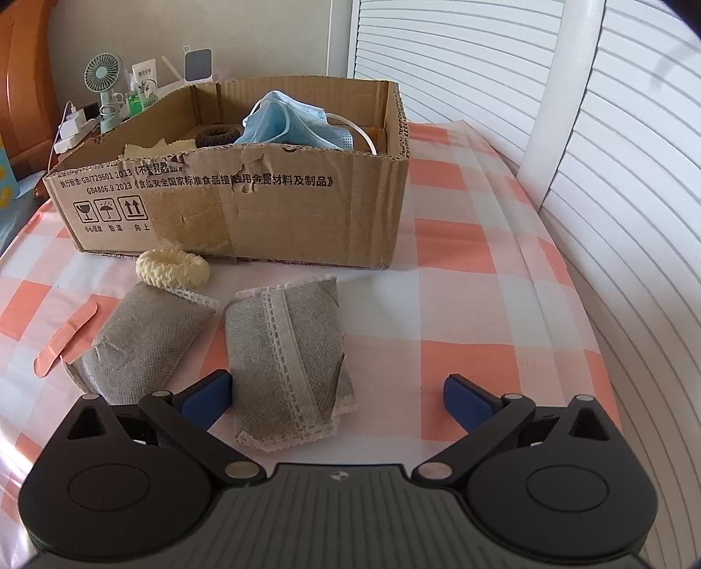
Tell me how far into the scene point (428,402) sits, measured from the camera. (Unit: millimetres) Number only.
Answer: 143
What's the camera depth reading for point (465,349)? (Unit: millimetres) Number only.
Answer: 162
How far away from the viewer does point (335,194) sit? (Unit: millimetres) Number only.
Answer: 154
distance camera point (350,398)
(Unit: millimetres) Number only.
Answer: 133
What's the camera's distance to point (193,395)? (Unit: millimetres) Number only.
Answer: 107
